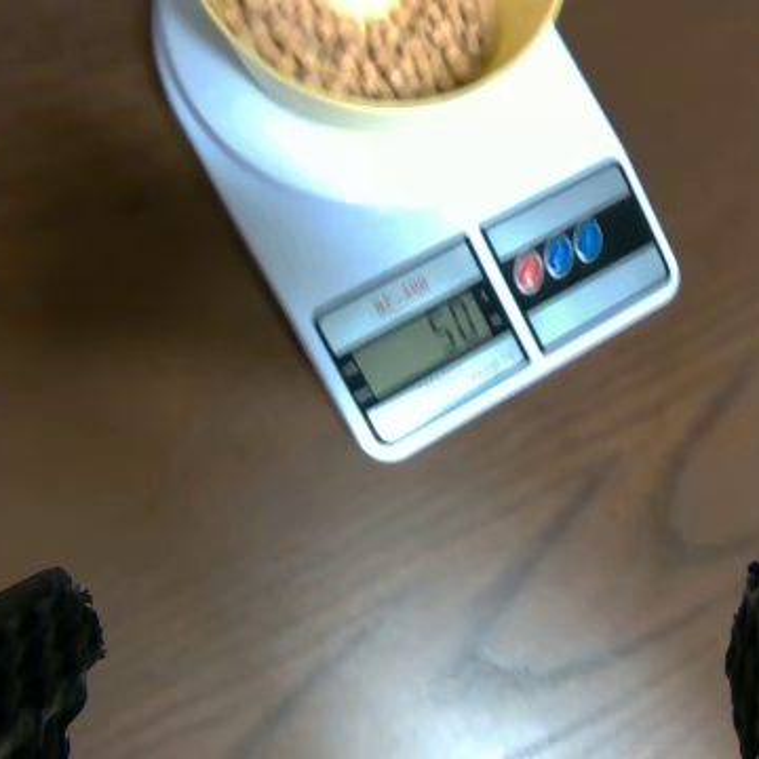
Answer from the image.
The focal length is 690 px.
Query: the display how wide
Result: It's about 2.0 cm across.
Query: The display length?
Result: About 5.1 cm.
